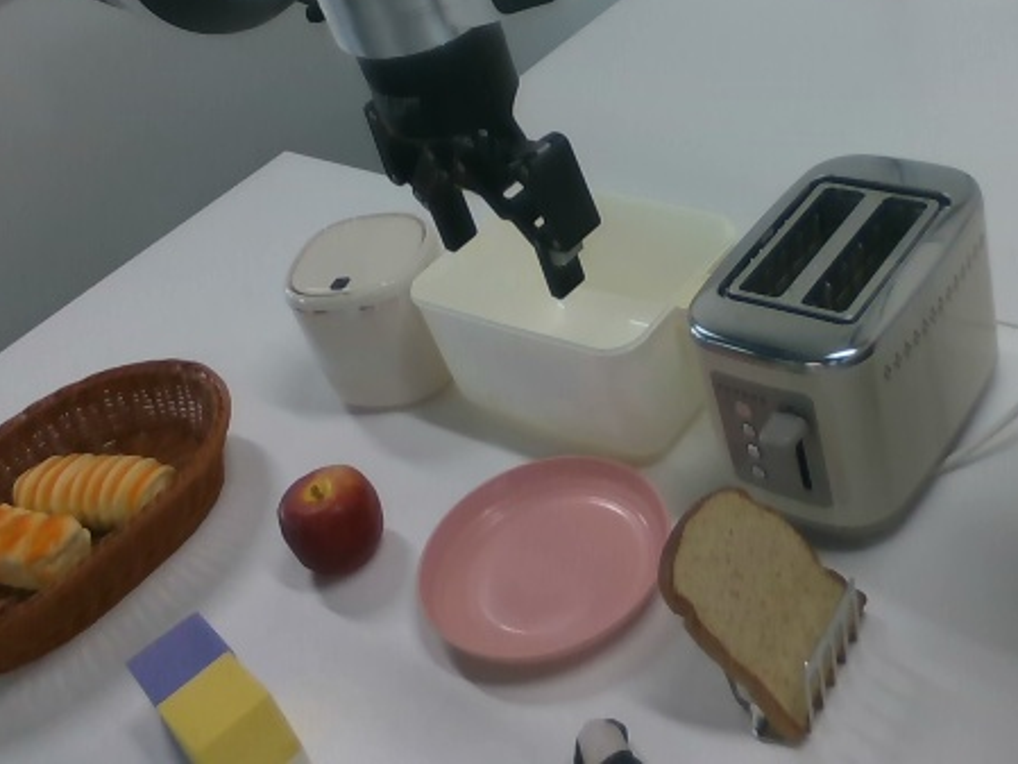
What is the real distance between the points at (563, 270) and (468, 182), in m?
0.070
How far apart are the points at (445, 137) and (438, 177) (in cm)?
8.3
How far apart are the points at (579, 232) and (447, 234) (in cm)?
12.3
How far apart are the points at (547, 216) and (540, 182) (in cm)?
2.2
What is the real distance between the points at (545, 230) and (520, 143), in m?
0.051
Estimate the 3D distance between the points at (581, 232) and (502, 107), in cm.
7.7
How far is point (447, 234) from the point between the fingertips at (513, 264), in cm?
4.6
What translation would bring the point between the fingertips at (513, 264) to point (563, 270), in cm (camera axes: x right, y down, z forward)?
3.1, 0.2, -5.1
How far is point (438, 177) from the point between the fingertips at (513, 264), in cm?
6.7
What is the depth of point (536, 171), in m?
0.685
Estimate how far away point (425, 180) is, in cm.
76.2
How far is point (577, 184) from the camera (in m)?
0.706
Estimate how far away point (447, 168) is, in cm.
74.8
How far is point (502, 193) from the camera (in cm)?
72.1
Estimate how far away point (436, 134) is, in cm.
69.1
